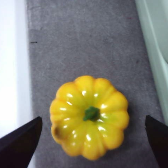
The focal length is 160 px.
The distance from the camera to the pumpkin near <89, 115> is 13.3 centimeters.
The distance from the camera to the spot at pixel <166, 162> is 9.1 centimeters.
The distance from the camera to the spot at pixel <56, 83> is 20.6 centimeters.
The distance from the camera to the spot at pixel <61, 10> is 23.4 centimeters.
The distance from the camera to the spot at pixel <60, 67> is 21.1 centimeters.
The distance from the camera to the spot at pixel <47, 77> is 20.8 centimeters.
